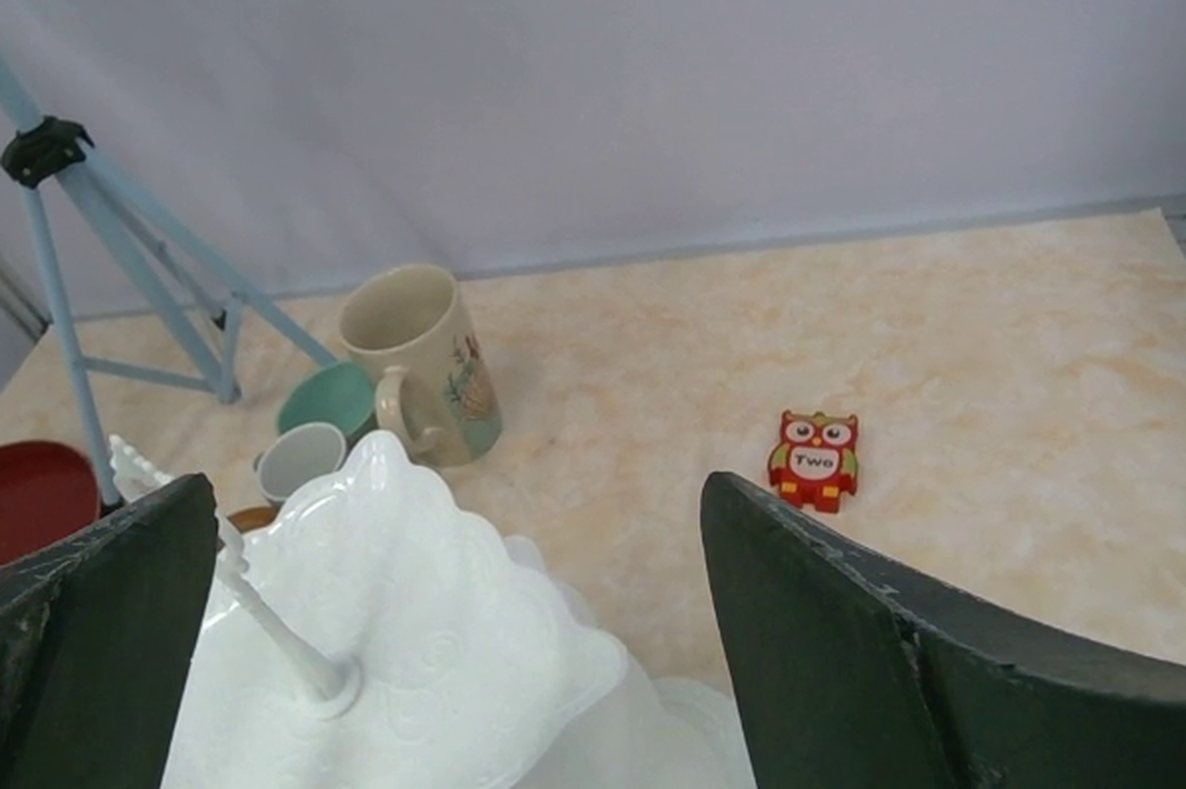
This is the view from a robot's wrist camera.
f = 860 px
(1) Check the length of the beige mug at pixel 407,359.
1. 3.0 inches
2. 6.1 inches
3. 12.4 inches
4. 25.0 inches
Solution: 2. 6.1 inches
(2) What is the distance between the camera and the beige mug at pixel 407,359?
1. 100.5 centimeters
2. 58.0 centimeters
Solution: 2. 58.0 centimeters
